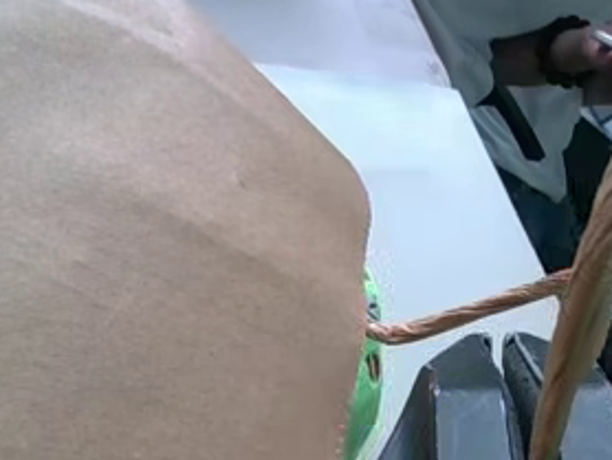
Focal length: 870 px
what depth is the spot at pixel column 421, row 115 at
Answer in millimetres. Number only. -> 587
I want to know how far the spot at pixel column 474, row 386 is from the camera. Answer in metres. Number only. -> 0.075
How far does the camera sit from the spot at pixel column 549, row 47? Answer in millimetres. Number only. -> 970
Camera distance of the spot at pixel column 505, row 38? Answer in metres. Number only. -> 0.974
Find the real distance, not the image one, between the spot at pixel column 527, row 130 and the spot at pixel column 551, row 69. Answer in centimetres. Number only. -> 9.1
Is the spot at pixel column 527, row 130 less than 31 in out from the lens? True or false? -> False
